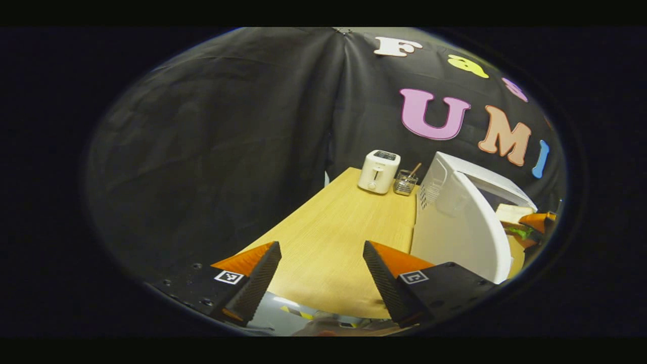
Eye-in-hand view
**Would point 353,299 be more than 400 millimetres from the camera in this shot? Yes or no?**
no

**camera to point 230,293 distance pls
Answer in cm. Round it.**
5 centimetres

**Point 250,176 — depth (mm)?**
541 millimetres

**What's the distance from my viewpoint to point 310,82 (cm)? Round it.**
56 centimetres

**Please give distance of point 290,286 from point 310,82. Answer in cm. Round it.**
78 centimetres

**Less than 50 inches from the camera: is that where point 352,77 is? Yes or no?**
yes

